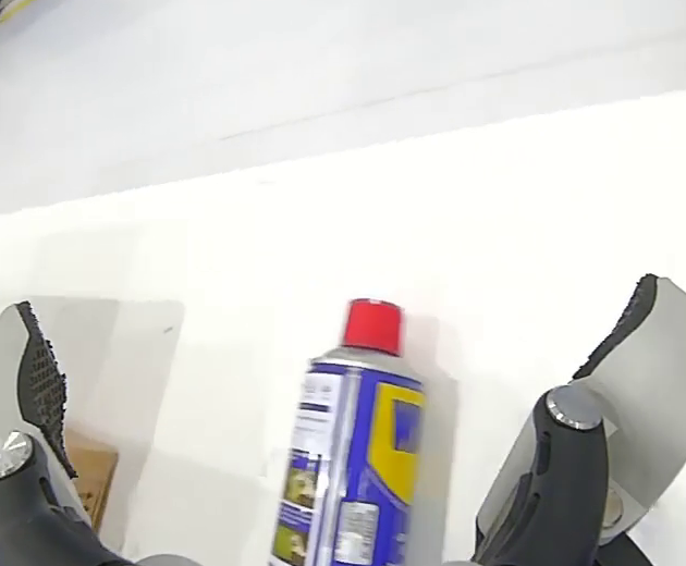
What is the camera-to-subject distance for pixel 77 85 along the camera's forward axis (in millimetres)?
2467

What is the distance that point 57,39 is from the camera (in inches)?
112.89

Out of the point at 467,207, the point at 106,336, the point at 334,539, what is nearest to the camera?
the point at 334,539

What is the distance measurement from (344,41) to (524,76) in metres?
0.593

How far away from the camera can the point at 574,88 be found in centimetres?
106.6

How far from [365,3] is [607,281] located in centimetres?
147.8

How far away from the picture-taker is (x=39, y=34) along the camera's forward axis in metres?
3.046

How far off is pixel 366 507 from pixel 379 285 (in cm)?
14.2

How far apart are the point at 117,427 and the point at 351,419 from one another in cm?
28.1

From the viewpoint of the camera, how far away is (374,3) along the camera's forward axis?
58.36 inches

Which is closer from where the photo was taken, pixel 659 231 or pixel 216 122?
pixel 659 231

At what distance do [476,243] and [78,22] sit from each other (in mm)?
3218

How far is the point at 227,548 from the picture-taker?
0.343m

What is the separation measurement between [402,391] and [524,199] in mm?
133

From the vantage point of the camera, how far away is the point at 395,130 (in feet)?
4.229

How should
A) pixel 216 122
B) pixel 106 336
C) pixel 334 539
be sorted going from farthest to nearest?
1. pixel 216 122
2. pixel 106 336
3. pixel 334 539

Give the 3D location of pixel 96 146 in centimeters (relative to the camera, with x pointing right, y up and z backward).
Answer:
(-107.0, 55.1, -214.5)

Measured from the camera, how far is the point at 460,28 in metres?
1.282

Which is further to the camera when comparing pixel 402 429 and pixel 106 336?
pixel 106 336

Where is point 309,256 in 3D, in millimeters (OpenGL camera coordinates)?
(-33, 15, -382)

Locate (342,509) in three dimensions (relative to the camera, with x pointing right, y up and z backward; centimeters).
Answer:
(-0.5, -10.4, -23.8)

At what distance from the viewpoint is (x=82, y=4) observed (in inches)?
111.57
